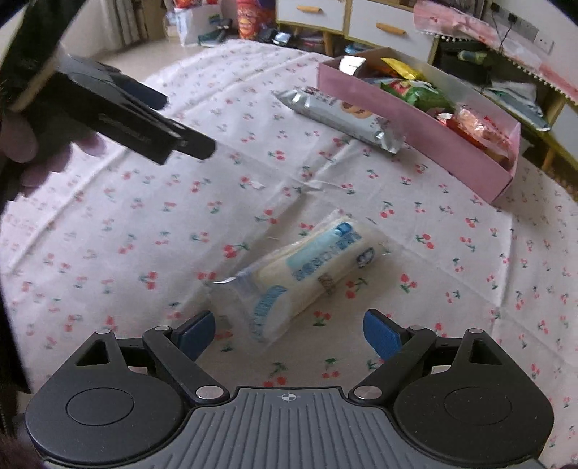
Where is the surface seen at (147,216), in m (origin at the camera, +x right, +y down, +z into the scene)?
(-0.118, -0.026, 0.199)

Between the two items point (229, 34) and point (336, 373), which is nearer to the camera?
point (336, 373)

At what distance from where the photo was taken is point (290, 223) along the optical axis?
19.8 cm

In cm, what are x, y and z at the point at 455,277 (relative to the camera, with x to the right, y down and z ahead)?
(13.0, 2.2, 18.2)

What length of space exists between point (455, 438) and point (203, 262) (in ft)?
0.562

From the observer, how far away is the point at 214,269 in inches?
6.91

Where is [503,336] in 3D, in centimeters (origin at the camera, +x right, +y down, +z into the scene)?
(16.9, 6.9, 15.5)

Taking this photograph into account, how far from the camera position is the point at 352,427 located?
0.045m

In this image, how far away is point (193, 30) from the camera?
1228 mm

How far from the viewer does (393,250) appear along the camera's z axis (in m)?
0.192

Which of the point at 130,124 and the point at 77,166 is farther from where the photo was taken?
the point at 77,166

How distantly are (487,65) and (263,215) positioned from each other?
41.97 inches

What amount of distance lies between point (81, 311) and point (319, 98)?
0.963 ft

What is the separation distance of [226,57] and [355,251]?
0.436m

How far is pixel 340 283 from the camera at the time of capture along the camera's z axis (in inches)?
6.98

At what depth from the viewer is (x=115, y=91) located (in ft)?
0.405

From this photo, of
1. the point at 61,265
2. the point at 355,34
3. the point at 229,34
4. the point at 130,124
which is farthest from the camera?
the point at 229,34

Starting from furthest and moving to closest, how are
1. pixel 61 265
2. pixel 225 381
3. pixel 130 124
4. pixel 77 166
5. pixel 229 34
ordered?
1. pixel 229 34
2. pixel 77 166
3. pixel 61 265
4. pixel 225 381
5. pixel 130 124

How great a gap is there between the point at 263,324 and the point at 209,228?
86 mm

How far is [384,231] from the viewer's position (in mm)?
201

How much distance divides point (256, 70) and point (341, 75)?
0.164m

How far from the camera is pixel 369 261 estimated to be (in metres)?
0.180

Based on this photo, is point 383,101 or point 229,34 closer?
point 383,101
